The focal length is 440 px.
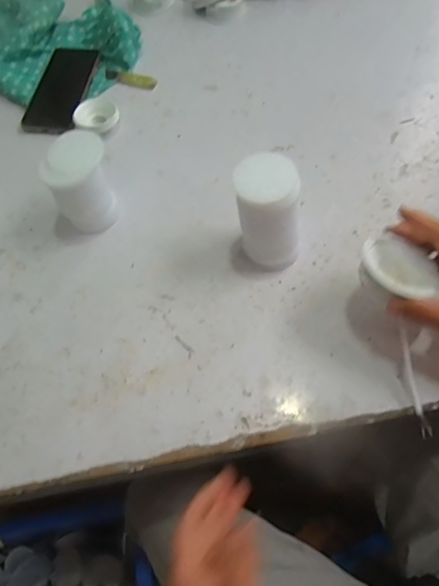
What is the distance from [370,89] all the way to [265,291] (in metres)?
0.332

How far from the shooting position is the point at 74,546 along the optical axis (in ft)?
2.633

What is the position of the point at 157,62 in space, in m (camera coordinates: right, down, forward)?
(-0.091, -0.339, 0.648)

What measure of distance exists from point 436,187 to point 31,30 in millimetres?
606

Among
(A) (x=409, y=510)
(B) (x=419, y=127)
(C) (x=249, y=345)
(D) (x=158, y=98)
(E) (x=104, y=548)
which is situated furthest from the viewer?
(E) (x=104, y=548)

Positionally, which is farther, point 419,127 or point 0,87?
point 0,87

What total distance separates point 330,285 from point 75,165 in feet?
0.963

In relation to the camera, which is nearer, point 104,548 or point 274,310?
point 274,310

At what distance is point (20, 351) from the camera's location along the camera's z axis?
0.457 meters

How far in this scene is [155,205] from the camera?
0.528 m

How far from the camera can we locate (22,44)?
0.636 m

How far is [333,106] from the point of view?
57.8 cm

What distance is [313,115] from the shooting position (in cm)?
57.4

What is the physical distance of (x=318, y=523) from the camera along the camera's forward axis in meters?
0.992

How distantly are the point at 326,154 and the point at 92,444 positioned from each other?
42.2cm

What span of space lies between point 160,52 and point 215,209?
31.0 cm

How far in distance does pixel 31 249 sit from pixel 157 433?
0.269 metres

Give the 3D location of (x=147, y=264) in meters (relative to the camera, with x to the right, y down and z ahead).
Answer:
(-0.080, -0.032, 0.490)

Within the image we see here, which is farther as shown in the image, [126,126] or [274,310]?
[126,126]

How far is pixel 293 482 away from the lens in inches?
40.28

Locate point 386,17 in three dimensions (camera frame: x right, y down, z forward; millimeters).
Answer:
(249, -410, 656)

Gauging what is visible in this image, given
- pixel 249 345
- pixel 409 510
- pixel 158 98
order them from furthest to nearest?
pixel 158 98 → pixel 409 510 → pixel 249 345

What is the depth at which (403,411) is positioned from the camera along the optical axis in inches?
15.42
